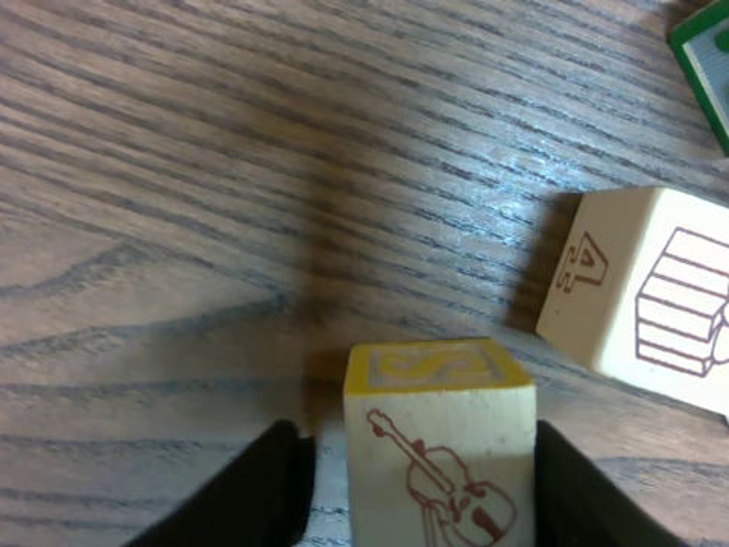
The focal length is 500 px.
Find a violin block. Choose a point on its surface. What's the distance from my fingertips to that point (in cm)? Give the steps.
Where the fingertips would meet: pixel (392, 449), depth ≈ 9.5 cm
Violin block: pixel (439, 418), depth ≈ 7.5 cm
Forward = object depth - fingertip depth = 7.5 - 9.5 = -2.0 cm
Right of the fingertips ≈ 0.7 cm
Down from the fingertips ≈ -1.2 cm
Straight-line distance = √(forward² + right² + down²) = √((-2.0)² + 0.7² + (-1.2)²) = 2.4 cm
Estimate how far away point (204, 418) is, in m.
0.105
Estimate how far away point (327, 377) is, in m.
0.105
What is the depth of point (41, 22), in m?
0.095
